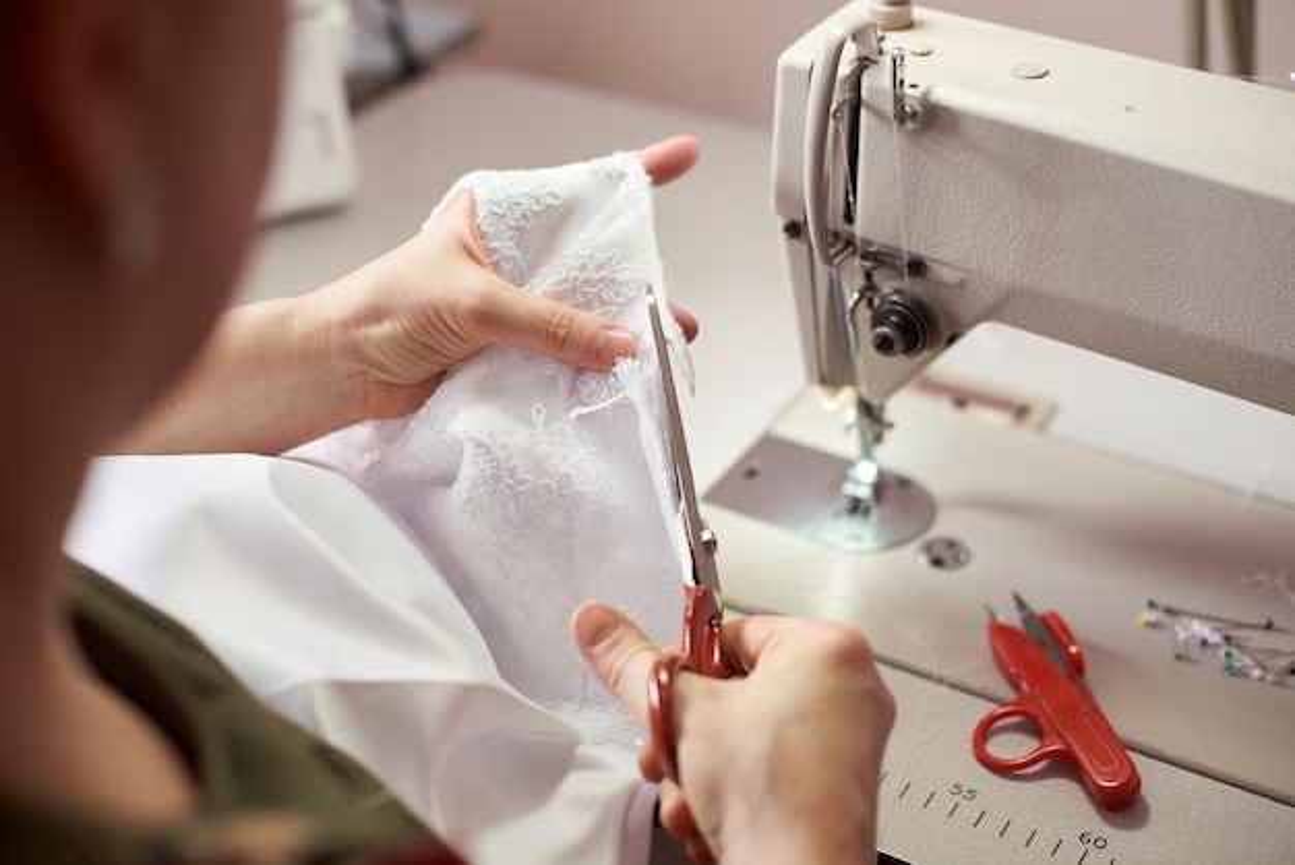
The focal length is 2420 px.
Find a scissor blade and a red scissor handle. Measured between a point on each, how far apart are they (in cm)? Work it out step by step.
Scissor blade: at (681, 452), depth ≈ 93.1 cm
Red scissor handle: at (689, 661), depth ≈ 90.2 cm
Difference across the image ≈ 7.8 cm
Depth difference = 93.1 − 90.2 = 2.9 cm
Straight-line distance = √(difference across the image² + depth difference²) = √(7.8² + 2.9²) = 8.3 cm
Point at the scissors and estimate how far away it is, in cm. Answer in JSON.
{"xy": [694, 572], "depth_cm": 94.6}
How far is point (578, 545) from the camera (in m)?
1.003
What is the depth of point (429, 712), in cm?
88.9
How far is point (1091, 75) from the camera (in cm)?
99.0
